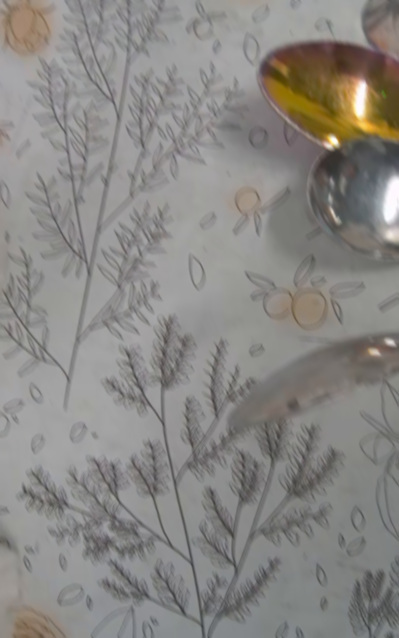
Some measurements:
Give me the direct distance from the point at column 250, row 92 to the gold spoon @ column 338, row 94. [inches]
1.4 in
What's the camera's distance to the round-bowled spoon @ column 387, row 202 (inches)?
5.2 in
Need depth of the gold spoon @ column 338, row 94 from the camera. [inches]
5.3 in
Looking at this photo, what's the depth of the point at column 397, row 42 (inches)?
5.8 in
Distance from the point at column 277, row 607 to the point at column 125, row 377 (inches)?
3.5 in
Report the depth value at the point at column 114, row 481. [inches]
6.2 in
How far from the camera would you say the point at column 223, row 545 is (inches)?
5.7 in
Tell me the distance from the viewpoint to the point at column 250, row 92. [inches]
6.3 in
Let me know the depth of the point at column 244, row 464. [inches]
5.8 in
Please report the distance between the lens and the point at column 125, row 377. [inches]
6.3 in
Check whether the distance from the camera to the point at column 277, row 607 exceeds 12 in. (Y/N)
N
